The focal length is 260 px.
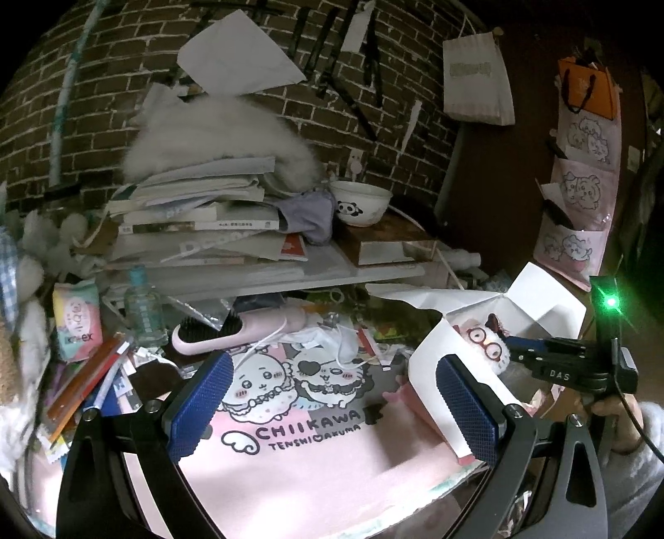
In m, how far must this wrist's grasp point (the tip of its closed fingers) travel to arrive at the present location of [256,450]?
0.173

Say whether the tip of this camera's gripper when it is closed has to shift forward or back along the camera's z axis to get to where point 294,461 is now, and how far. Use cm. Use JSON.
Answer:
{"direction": "forward", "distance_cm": 7.9}

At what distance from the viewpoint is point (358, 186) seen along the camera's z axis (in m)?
0.440

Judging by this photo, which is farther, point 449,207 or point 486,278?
point 449,207

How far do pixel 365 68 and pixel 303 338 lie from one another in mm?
695

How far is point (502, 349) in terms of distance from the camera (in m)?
0.217

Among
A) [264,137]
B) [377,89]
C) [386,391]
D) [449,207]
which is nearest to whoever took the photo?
[386,391]

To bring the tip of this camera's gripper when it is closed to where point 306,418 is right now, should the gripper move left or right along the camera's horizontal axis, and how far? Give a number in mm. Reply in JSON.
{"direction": "left", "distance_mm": 29}

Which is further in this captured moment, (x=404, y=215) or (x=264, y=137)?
(x=404, y=215)

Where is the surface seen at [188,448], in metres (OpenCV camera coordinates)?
(-0.050, 0.058, 0.065)

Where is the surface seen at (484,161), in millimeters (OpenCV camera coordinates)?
(469, -374, 618)

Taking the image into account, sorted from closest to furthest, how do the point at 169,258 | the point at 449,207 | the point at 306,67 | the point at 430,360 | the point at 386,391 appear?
the point at 430,360, the point at 169,258, the point at 386,391, the point at 306,67, the point at 449,207

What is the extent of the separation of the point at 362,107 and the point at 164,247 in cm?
60.4

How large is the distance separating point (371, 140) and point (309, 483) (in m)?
0.762

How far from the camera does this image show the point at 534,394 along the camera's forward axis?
177 millimetres

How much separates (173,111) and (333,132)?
0.410 m

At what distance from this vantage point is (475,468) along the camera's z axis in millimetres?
218

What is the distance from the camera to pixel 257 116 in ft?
1.289

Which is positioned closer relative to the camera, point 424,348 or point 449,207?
point 424,348

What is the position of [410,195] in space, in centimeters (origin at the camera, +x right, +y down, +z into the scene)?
(26.3, -29.2, 78.8)

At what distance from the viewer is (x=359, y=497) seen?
18.5 centimetres

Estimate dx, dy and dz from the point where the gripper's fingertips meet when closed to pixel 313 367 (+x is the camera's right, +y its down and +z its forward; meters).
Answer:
(-0.025, 0.080, 0.201)

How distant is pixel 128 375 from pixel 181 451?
0.258 meters

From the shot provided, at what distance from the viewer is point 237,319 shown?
32.1cm

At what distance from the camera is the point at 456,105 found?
0.558 metres

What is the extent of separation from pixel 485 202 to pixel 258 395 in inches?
29.75

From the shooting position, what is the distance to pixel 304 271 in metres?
0.367
